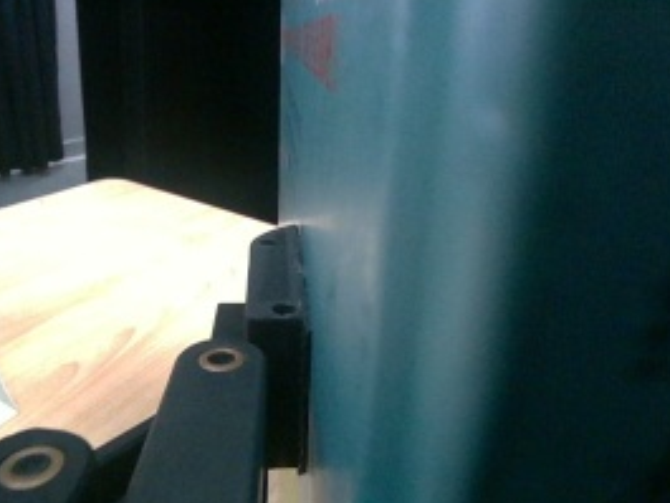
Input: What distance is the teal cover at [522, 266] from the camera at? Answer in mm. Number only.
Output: 43
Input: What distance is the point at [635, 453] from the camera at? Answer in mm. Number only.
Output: 47
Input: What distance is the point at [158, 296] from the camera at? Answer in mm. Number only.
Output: 398
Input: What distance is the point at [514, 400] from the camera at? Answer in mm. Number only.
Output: 45
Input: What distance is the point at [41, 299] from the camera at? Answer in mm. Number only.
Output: 374
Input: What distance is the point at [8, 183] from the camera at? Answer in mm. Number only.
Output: 2032
